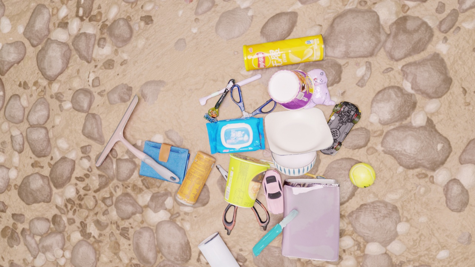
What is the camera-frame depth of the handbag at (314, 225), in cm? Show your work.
Edges: (310, 178), (310, 259)
Real span across the view ≈ 21.1 cm
Span in the image = 259 - 178 = 81 px
Focal length ≈ 340 px
Distance = focal length × real span / span in the image = 340 × 21.1 / 81 = 88.6 cm
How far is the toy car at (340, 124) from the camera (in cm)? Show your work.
Edges: (353, 104), (321, 152)
Real span across the view ≈ 15.6 cm
Span in the image = √((353 - 321)² + (152 - 104)²) = 58 px
Distance = focal length × real span / span in the image = 340 × 15.6 / 58 = 91.4 cm
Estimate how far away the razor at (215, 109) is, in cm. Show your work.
Edges: (234, 80), (206, 119)
Real span across the view ≈ 13.6 cm
Span in the image = √((234 - 206)² + (119 - 80)²) = 48 px
Distance = focal length × real span / span in the image = 340 × 13.6 / 48 = 96.3 cm
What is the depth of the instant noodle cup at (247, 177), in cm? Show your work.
Edges: (250, 157), (237, 206)
Real span across the view ≈ 13.4 cm
Span in the image = √((250 - 237)² + (206 - 157)²) = 51 px
Distance = focal length × real span / span in the image = 340 × 13.4 / 51 = 89.3 cm
